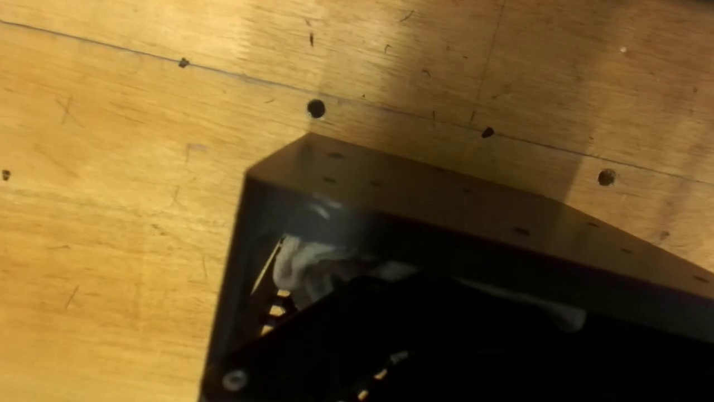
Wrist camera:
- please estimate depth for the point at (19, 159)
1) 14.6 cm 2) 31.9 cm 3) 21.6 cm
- 3)
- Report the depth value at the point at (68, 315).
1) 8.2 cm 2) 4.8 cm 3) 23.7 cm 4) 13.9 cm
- 3)
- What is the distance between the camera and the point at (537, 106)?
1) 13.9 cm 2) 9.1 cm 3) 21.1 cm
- 3)
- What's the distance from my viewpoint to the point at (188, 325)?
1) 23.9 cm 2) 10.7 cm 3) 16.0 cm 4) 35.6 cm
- 1)
